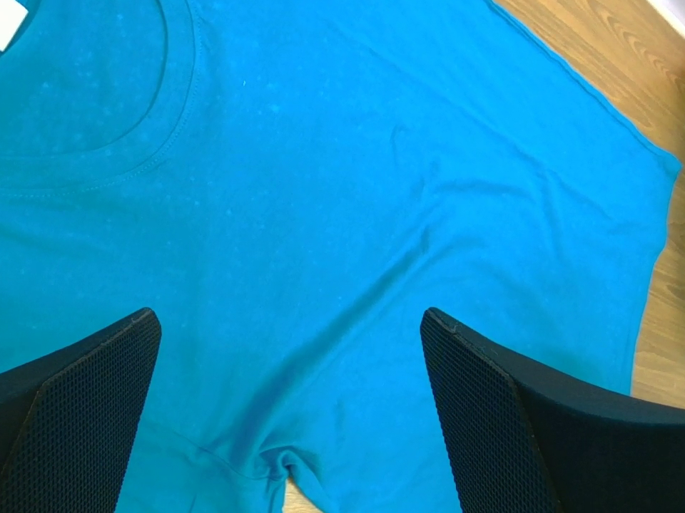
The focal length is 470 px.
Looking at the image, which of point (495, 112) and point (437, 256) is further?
point (495, 112)

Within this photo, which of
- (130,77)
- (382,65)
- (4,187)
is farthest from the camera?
(382,65)

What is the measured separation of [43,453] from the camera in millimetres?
81

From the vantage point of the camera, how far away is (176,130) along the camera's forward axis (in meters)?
0.265

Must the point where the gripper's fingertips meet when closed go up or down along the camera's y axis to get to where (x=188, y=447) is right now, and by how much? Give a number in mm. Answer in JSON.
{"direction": "down", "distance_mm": 90}

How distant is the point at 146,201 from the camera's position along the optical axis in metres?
0.254

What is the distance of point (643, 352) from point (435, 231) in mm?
313

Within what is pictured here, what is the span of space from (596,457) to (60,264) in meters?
0.246

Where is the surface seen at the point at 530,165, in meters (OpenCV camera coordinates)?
(0.167, -0.081, 0.429)

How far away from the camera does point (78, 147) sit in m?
0.237

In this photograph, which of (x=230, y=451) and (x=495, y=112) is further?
(x=495, y=112)

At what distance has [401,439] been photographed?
33.7 centimetres

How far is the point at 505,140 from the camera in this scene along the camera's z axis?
1.356 feet

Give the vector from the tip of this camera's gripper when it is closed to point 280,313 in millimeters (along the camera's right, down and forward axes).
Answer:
(-23, 15, 146)

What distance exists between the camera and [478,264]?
388 mm

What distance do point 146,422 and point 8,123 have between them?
172mm

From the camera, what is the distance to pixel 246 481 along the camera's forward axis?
0.273 m

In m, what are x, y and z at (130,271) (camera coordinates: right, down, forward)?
(-0.117, 0.008, 0.248)

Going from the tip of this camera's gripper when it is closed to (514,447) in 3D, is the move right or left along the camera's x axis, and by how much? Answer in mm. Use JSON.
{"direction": "right", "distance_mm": 48}

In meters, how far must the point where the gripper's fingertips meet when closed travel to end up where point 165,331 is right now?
0.138

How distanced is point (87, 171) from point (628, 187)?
515 mm

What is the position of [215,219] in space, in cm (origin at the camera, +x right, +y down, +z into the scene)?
(-7.7, -2.2, 27.5)

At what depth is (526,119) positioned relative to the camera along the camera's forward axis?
430 millimetres

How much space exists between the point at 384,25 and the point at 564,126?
21.6 cm

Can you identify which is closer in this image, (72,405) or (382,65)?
(72,405)

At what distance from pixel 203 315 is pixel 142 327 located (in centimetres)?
13.9

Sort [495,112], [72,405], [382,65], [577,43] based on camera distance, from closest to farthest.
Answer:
1. [72,405]
2. [382,65]
3. [495,112]
4. [577,43]
